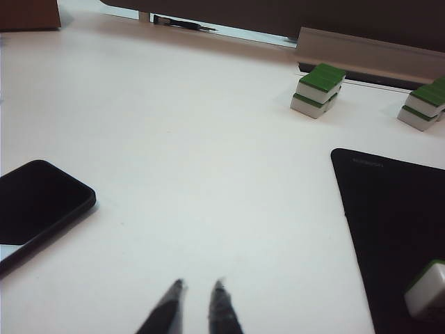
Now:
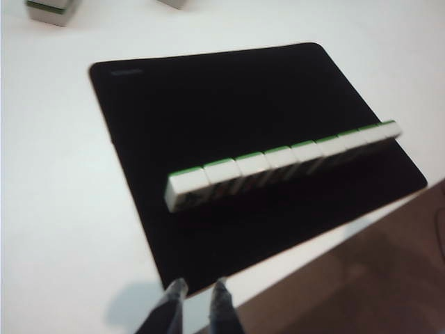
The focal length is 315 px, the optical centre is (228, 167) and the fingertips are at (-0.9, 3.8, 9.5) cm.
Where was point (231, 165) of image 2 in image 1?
out of view
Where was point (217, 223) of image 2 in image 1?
out of view
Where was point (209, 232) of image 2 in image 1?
out of view
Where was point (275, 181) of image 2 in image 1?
out of view
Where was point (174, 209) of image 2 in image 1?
[420, 314]
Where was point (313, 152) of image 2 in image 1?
out of view
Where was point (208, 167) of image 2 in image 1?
out of view
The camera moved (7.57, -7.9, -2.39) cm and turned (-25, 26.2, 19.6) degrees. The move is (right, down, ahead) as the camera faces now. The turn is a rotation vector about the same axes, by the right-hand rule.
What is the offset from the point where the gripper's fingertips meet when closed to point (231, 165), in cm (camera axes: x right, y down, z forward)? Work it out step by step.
Same point in image 1: out of view, so can't triangulate
Depth by eye ≈ 29.6 cm
Right of the camera = (x − centre x) × depth ÷ focal length = (231 − 228) × 29.6 ÷ 315 = 0.3 cm
Down from the camera = (y − centre y) × depth ÷ focal length = (165 − 167) × 29.6 ÷ 315 = -0.2 cm
From the fingertips = (right, down, depth) − fingertips = (0.3, -0.2, 29.6) − (-0.9, 3.8, 9.5) = (1.2, -4.0, 20.1) cm
If I closed now, would that point be between the fingertips? no
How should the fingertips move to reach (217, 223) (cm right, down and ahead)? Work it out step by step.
Same point in image 1: out of view, so can't triangulate
Depth by eye ≈ 30.9 cm
Right of the camera = (x − centre x) × depth ÷ focal length = (217 − 228) × 30.9 ÷ 315 = -1.1 cm
Down from the camera = (y − centre y) × depth ÷ focal length = (223 − 167) × 30.9 ÷ 315 = 5.5 cm
From the fingertips = (right, down, depth) − fingertips = (-1.1, 5.5, 30.9) − (-0.9, 3.8, 9.5) = (-0.2, 1.7, 21.4) cm
If I closed now, would that point be between the fingertips? no
